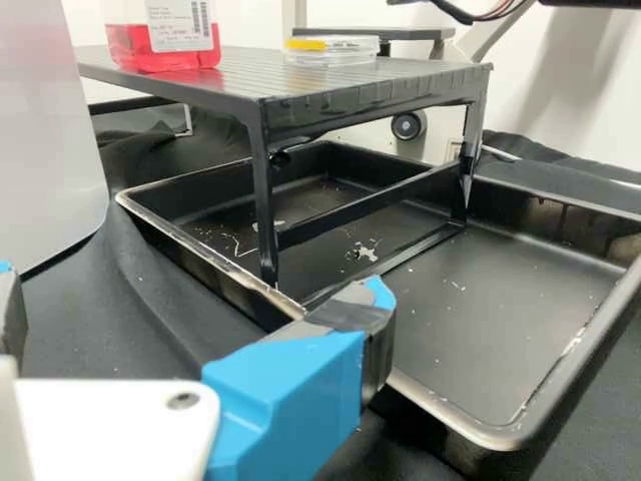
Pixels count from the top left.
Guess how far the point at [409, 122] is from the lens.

Estimated at 517 mm.

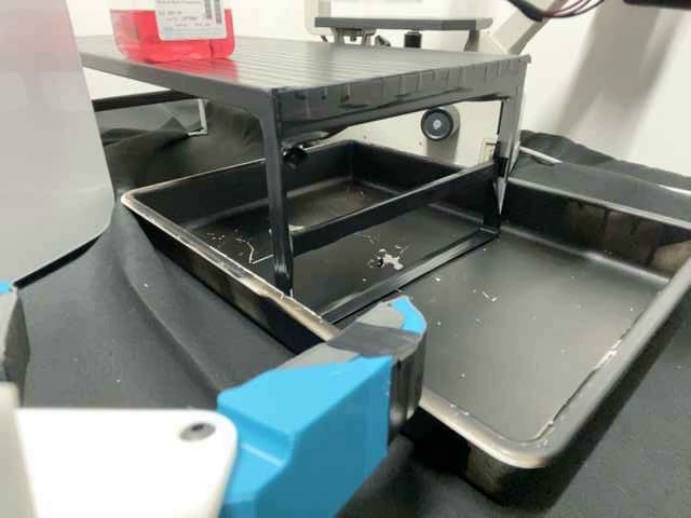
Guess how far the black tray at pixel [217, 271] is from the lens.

Estimated at 309 mm.

